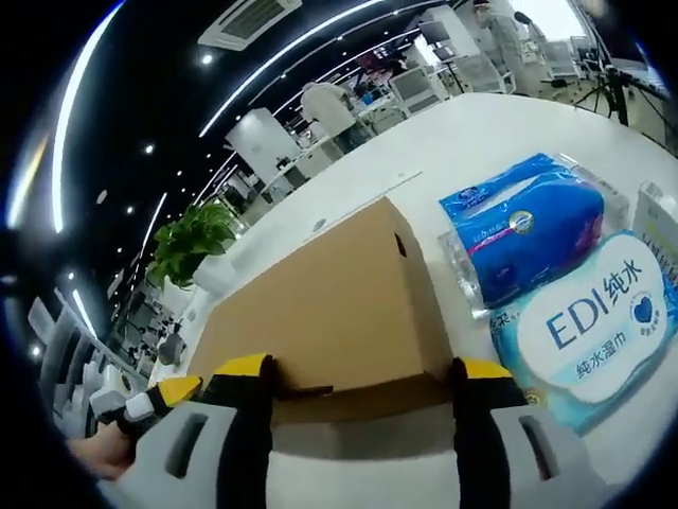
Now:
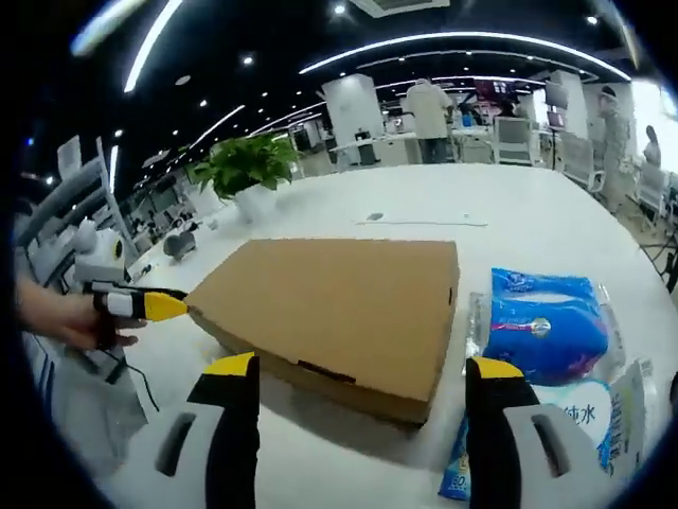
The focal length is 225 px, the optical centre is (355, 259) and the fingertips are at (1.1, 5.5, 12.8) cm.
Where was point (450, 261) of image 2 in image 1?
[389, 213]
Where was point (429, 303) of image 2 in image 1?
[384, 264]
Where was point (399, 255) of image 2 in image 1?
[344, 238]
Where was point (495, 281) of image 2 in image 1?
[449, 210]
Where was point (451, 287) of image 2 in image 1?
[398, 235]
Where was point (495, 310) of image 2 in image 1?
[463, 234]
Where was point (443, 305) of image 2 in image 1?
[397, 257]
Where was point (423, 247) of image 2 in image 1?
[361, 218]
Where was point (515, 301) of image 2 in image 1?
[480, 214]
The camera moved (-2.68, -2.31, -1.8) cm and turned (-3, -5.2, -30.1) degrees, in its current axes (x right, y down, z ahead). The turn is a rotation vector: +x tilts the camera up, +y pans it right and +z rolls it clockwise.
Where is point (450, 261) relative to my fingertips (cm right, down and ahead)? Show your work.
In image 1: (389, 213)
Lens distortion: small
With the camera's turn undone = (389, 213) rotated by (3, 5.2, 30.1) degrees = (432, 229)
Disparity in y = 229 - 261 = -32 px
Pixels from centre = 229 - 259 = -30 px
Depth = (focal length * move down - pixels from centre * move ahead) / disparity = (225 * (-2.31) - (-30) * (-1.8)) / (-32) = (-519.75 - 54) / (-32) = -573.75 / (-32) = 17.9 cm
Right of the camera: about 8.1 cm
Down from the camera: about 0.2 cm
Offset = (right, down, depth) - fingertips = (8.1, 0.2, 17.9) - (1.1, 5.5, 12.8) = (7.0, -5.3, 5.1) cm
Would the fingertips close on that exact spot? no
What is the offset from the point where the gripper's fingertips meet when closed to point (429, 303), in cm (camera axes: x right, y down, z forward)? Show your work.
In image 1: (384, 264)
Lens distortion: too large to triangulate
Depth by eye: about 14.2 cm
Right of the camera: about 4.9 cm
Down from the camera: about 3.0 cm
Offset = (right, down, depth) - fingertips = (4.9, 3.0, 14.2) - (1.1, 5.5, 12.8) = (3.8, -2.5, 1.4) cm
Would the fingertips close on that exact spot? no
